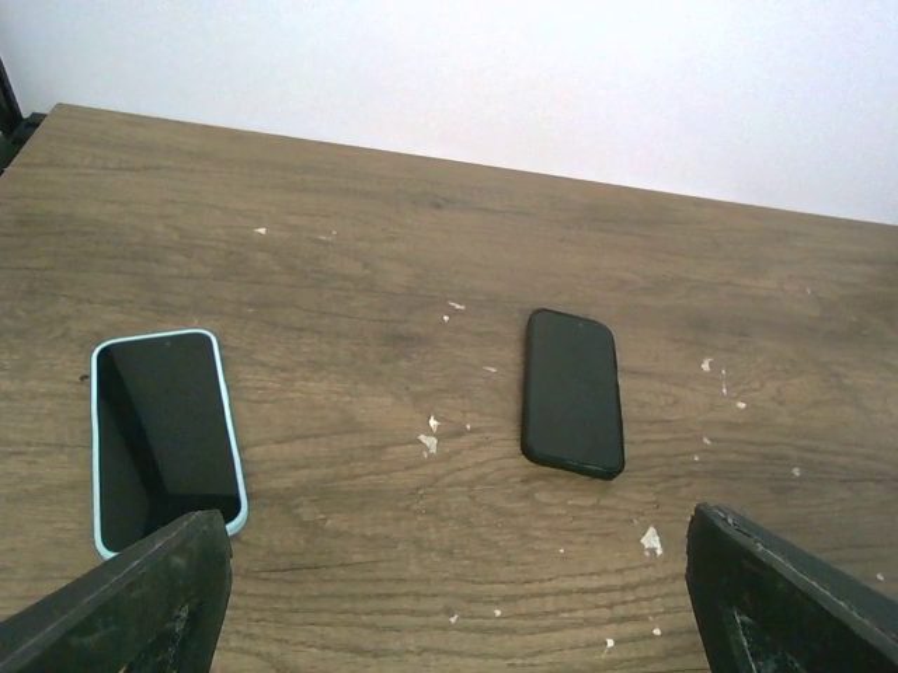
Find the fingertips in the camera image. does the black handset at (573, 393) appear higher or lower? Higher.
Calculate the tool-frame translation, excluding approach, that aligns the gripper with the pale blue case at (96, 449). 8.2 inches left, 4.6 inches down.
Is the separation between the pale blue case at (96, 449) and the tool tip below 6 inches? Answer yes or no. No.
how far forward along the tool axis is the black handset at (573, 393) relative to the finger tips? 11.7 inches.
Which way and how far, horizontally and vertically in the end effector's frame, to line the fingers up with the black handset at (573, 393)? 3.6 inches right, 5.7 inches down.
